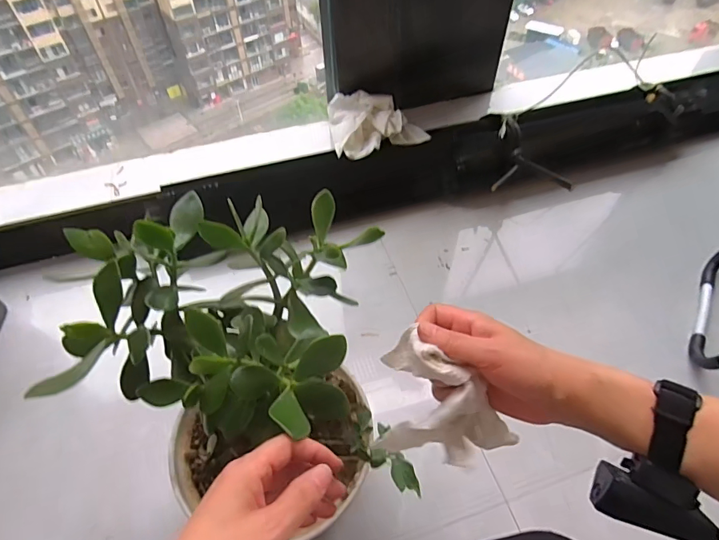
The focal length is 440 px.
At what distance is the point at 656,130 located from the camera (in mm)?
1046

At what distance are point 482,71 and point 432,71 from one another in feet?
0.44

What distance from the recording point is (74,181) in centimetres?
95.2

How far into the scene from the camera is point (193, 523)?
255 millimetres

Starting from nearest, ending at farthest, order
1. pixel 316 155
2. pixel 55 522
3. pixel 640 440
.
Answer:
pixel 640 440 < pixel 55 522 < pixel 316 155

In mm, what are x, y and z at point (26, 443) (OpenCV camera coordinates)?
(-530, 275, 703)

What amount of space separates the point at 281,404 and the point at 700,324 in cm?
86.1

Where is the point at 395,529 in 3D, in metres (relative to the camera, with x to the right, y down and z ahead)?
(0.051, 0.369, 0.628)

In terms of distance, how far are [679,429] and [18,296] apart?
3.607ft

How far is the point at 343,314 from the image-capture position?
0.83m

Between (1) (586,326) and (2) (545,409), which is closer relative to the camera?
(2) (545,409)

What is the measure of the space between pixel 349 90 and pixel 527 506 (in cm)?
90.4

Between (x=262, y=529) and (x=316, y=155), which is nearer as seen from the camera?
(x=262, y=529)

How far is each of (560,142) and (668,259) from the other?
0.46 metres

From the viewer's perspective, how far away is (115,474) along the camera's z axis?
67.4cm

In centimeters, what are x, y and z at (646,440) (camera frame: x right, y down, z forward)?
(19.9, 11.8, 30.7)

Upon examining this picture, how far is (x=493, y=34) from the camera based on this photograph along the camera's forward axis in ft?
3.44

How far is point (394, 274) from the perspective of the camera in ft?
3.01

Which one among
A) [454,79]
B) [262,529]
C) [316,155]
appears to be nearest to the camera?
[262,529]

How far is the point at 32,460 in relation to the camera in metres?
0.69

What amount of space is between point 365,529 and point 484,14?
105.8 centimetres

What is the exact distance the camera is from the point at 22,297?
0.91 m

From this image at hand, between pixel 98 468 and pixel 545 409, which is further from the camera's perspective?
pixel 98 468
